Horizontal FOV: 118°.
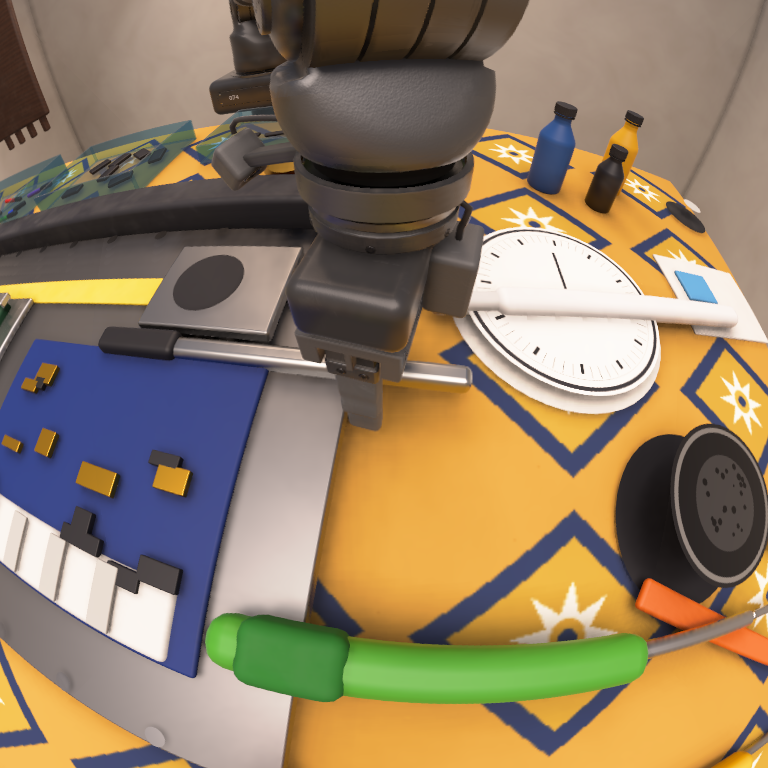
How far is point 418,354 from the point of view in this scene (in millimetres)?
296

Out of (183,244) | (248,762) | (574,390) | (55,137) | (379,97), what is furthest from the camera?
(55,137)

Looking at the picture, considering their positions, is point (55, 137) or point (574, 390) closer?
point (574, 390)

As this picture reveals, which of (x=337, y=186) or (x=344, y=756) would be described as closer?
(x=337, y=186)

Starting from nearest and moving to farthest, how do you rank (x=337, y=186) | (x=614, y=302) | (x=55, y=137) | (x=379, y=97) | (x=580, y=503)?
(x=379, y=97) < (x=337, y=186) < (x=580, y=503) < (x=614, y=302) < (x=55, y=137)

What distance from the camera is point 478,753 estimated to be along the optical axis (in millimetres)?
149

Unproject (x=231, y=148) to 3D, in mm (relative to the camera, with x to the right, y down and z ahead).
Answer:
(-76, -118, 150)

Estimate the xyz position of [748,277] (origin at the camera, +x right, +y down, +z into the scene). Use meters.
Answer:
(1.771, -0.518, 1.141)

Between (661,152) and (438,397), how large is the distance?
7.731ft

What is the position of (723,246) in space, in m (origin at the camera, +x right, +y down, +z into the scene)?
(1.808, -0.732, 1.305)

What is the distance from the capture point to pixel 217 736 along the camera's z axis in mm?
138

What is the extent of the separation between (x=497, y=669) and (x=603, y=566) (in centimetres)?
11.9

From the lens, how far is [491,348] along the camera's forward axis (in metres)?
0.296

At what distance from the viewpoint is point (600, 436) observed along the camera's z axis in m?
0.260

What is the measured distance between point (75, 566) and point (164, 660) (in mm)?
93

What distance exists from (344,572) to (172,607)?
112 mm

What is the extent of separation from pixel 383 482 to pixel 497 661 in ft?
0.446

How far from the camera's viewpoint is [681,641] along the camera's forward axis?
15.2 cm

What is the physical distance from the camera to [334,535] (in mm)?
226

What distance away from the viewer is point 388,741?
15.6 cm

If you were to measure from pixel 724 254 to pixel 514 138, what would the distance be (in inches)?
69.76

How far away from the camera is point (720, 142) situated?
114.7cm
